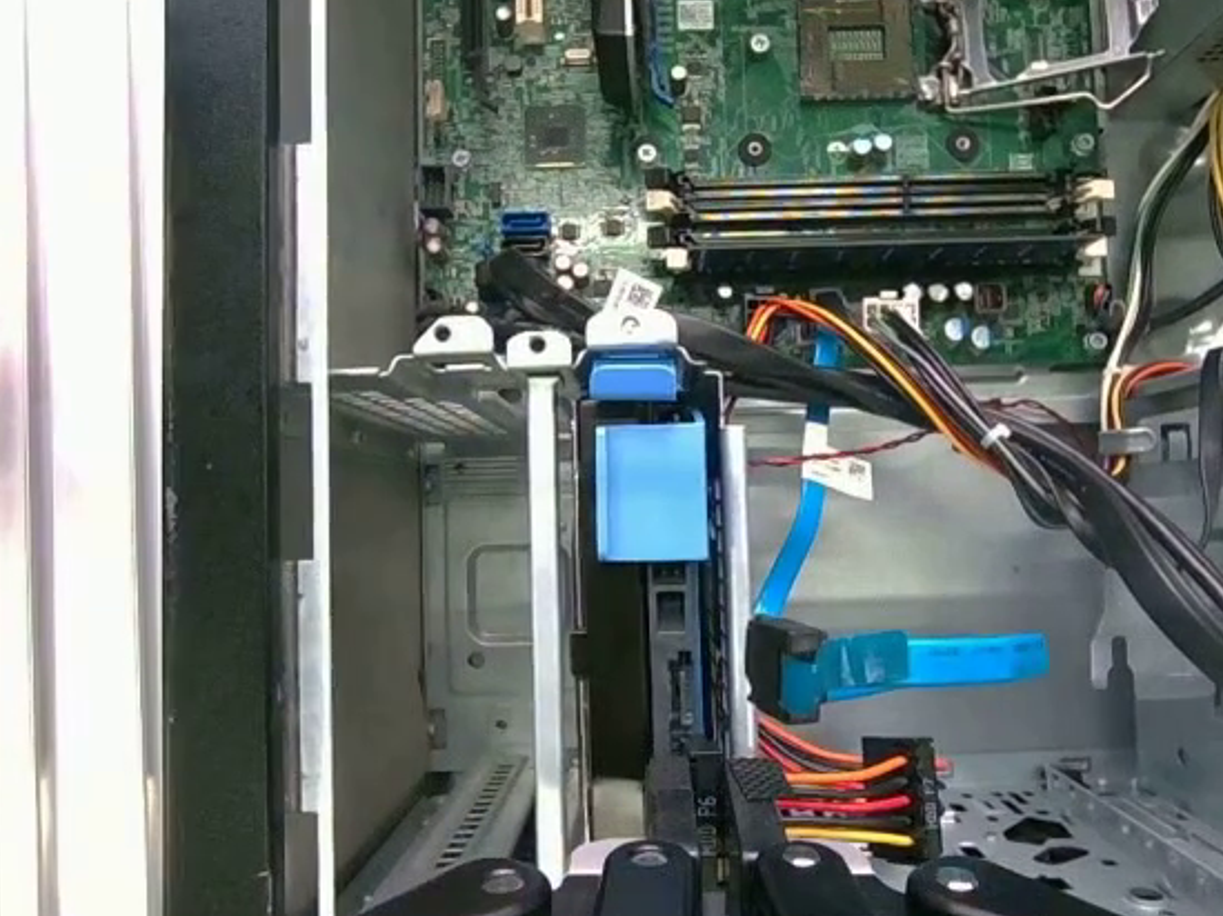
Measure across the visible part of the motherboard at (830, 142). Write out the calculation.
Actual span ~ 24.9 cm
Edge pixels: (421, 142), (1099, 142)
Span in pixels = 1099 - 421 = 678 px
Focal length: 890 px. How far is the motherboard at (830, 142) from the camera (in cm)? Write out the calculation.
Distance = focal length * actual span / span in pixels = 890 * 24.9 / 678 = 32.7 cm
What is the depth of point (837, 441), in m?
0.29
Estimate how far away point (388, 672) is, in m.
0.27
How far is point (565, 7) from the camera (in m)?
0.33
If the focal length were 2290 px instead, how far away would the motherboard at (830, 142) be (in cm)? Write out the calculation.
Distance = focal length * actual span / span in pixels = 2290 * 24.9 / 678 = 84.1 cm
